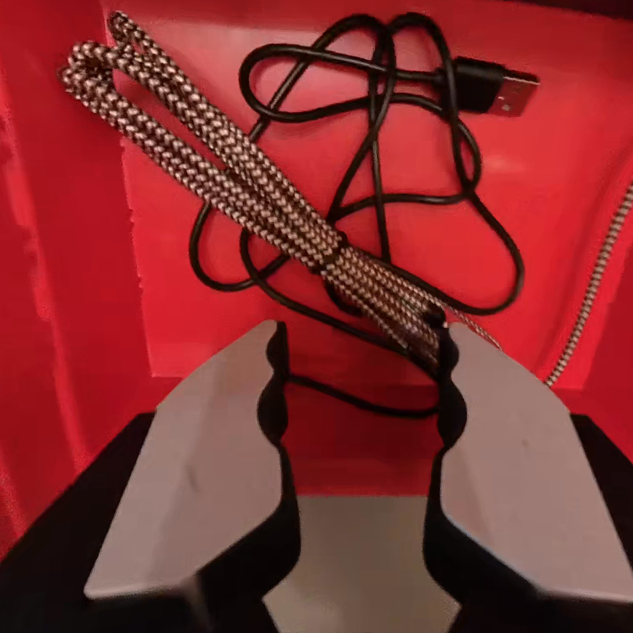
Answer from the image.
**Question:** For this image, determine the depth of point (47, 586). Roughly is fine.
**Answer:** About 6 cm.

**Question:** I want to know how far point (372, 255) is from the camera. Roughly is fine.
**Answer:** About 16 cm.

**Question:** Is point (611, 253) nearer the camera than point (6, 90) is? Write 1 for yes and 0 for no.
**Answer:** 0

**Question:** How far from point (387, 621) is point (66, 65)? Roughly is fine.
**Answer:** About 28 cm.

